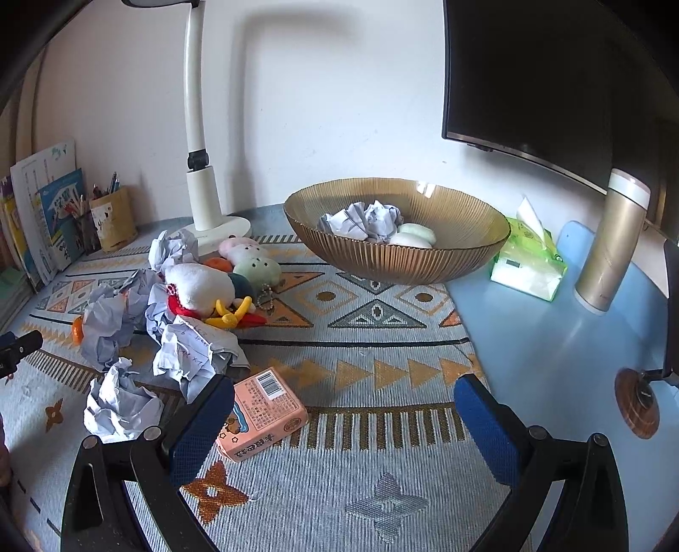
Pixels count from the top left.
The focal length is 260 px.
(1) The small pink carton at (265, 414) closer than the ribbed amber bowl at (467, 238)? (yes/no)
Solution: yes
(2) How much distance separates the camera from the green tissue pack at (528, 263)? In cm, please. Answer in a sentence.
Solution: The depth of the green tissue pack at (528, 263) is 25.9 centimetres.
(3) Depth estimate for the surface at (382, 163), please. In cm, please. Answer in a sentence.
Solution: The camera sees the surface at (382, 163) at a depth of 39.5 centimetres.
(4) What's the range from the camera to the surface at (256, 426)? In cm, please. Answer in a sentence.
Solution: The estimated depth of the surface at (256, 426) from the camera is 13.1 centimetres.
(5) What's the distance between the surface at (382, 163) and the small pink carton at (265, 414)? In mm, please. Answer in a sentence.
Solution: As the crow flies, the surface at (382, 163) to the small pink carton at (265, 414) is 407 millimetres.
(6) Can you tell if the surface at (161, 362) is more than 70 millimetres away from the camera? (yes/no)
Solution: yes
